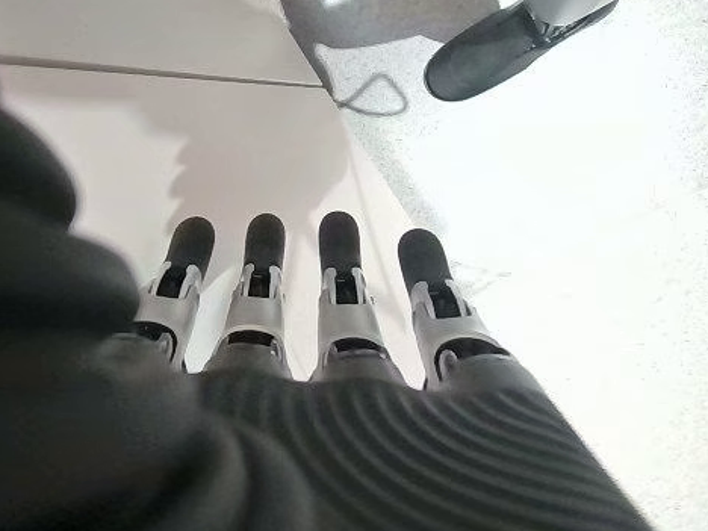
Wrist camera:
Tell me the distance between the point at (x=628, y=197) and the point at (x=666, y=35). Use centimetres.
15 centimetres
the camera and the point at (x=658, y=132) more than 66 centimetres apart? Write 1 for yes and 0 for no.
0
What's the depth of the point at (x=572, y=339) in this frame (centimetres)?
55 centimetres
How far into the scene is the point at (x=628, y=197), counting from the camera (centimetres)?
49 centimetres
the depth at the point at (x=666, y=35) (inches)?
18 inches
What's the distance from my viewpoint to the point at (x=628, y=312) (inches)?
21 inches
